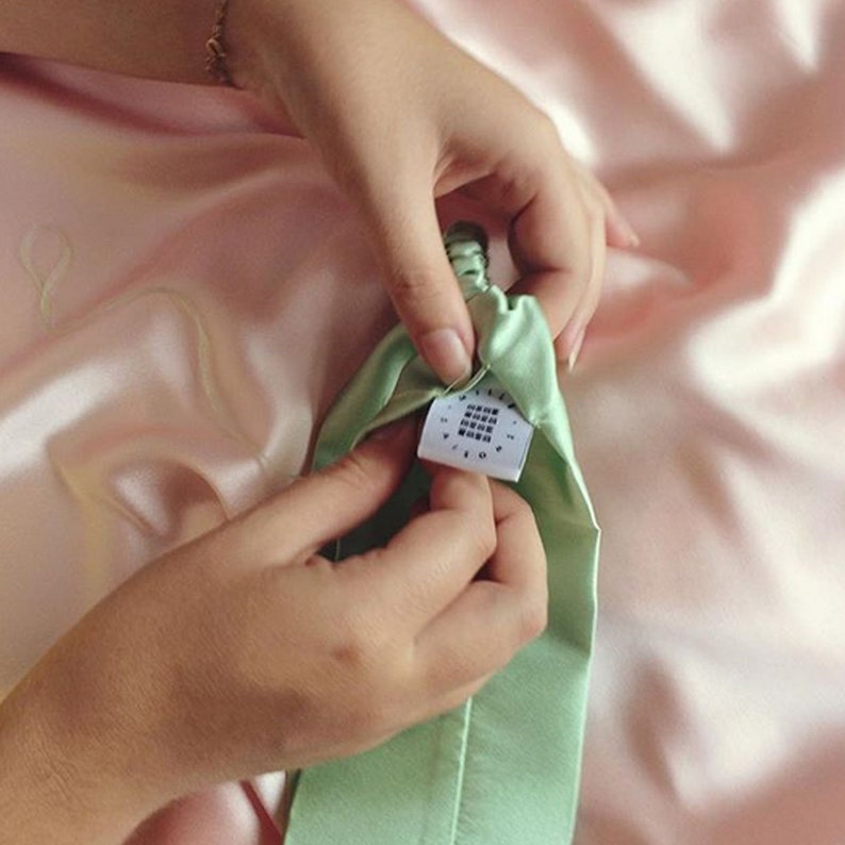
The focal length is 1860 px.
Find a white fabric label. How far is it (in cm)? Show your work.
Pixel: (477, 432)
Endpoints: (425, 423), (530, 442)
Span in pixels = √((530 - 425)² + (442 - 423)²) = 107 px
Actual span ≈ 3.2 cm
Depth = focal length × actual span / span in pixels = 1860 × 3.2 / 107 = 55.6 cm
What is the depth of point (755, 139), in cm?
64.9
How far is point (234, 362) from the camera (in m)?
0.602
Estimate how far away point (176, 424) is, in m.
0.596
